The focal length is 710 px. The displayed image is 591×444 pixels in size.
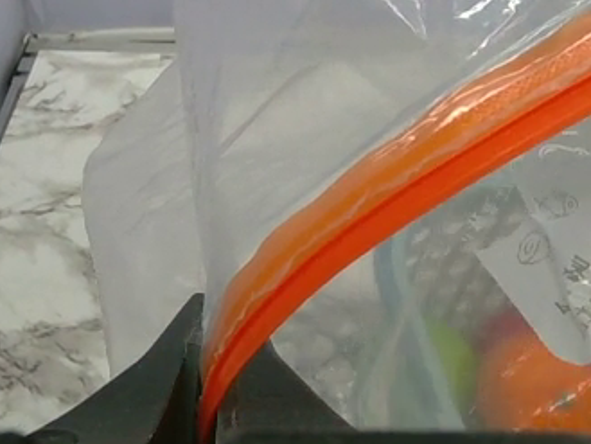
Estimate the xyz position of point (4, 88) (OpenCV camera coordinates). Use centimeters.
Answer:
(-31.0, -14.2, 73.0)

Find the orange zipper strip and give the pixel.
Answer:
[480,124]

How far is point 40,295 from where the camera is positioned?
0.574 m

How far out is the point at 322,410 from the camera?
8.5cm

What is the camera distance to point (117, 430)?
0.077m

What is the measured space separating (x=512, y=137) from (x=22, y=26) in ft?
2.575

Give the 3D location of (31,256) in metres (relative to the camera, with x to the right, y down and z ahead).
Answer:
(-0.229, 0.029, 0.596)

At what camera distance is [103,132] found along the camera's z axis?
67.5 cm

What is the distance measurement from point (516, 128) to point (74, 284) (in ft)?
1.833

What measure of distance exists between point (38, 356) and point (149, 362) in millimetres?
485

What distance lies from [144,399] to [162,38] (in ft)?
2.326

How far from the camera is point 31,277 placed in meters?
0.584

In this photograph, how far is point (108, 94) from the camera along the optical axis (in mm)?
703

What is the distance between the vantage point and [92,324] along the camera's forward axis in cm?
55.9

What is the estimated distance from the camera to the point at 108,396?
0.289ft
